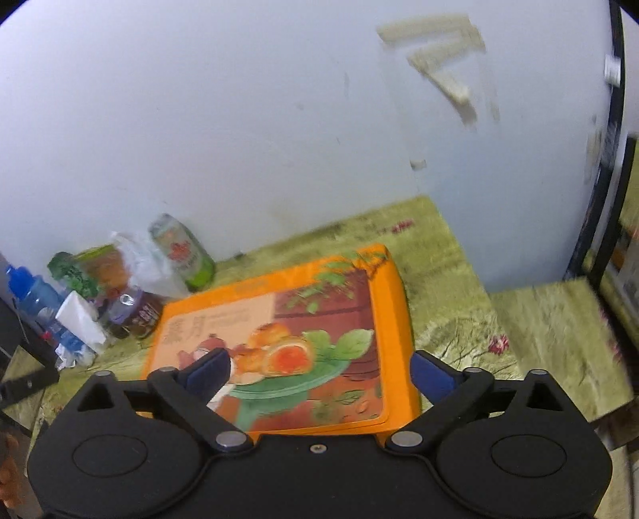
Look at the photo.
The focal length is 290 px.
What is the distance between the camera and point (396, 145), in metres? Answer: 0.461
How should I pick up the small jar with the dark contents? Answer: Grip it gently around its sides and keep it upright, moving slowly so it doesn't knock the things beside it.
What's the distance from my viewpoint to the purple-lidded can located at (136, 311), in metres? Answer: 0.522
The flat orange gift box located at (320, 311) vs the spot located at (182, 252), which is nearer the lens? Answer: flat orange gift box
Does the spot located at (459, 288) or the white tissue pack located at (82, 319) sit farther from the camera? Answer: white tissue pack
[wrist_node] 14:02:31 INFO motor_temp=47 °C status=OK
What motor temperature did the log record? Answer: The log recorded a motor temperature of 47 °C.
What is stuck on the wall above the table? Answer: Strips of beige tape
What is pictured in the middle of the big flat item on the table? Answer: It shows cut and whole orange fruit with green leaves on a green dish.
